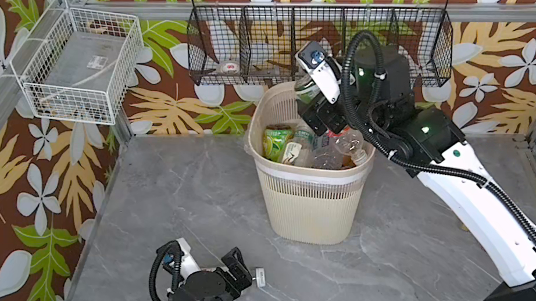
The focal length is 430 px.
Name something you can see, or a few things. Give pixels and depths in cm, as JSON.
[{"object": "white wire basket", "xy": [78, 63], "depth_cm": 87.0}]
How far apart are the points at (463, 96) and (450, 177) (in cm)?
71.8
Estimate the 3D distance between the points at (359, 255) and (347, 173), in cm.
28.8
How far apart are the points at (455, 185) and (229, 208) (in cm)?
68.1
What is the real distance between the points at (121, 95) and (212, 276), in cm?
45.6
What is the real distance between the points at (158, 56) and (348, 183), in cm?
59.9
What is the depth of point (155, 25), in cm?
98.8
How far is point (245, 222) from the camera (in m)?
1.049
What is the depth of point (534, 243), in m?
0.497
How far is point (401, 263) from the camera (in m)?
0.983
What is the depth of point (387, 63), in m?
0.521
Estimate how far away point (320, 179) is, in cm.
79.1
